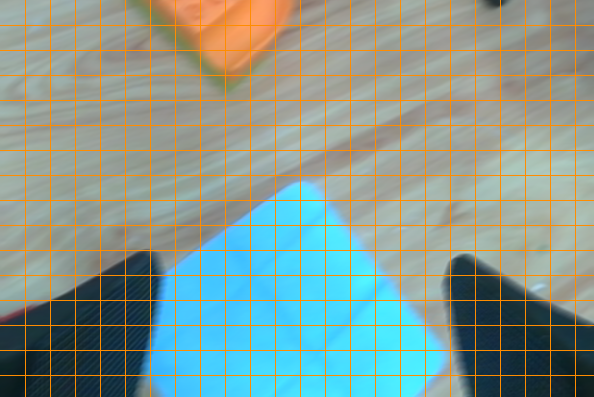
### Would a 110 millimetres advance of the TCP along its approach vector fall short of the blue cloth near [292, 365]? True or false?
false

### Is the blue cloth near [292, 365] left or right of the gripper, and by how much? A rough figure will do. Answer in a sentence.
It comes to 5 millimetres left.

